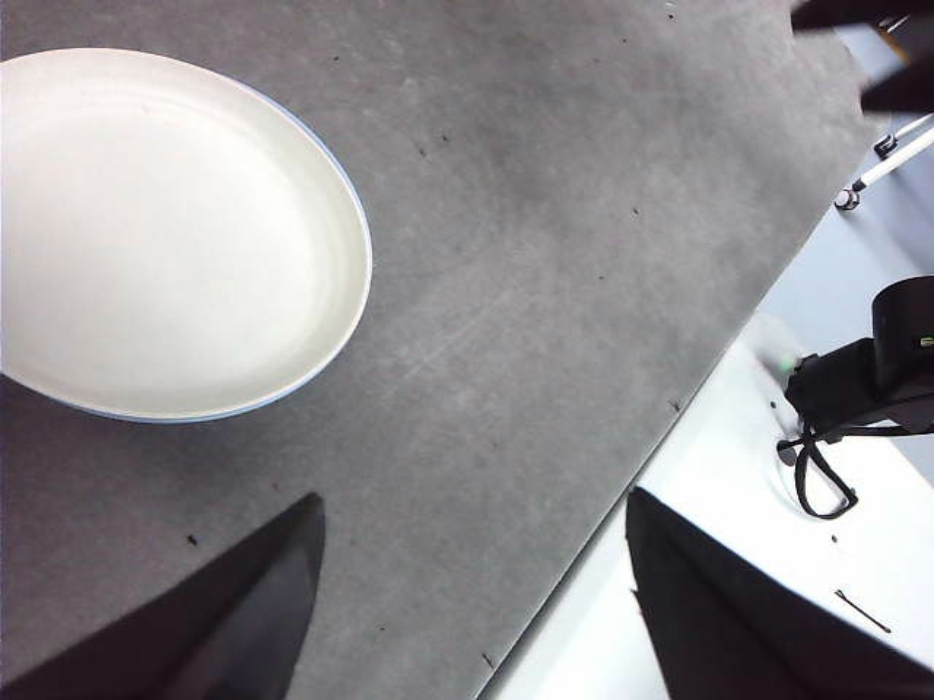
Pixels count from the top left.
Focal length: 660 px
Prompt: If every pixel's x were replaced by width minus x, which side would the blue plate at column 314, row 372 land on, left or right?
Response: Right

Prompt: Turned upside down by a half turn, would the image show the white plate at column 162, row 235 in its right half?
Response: Yes

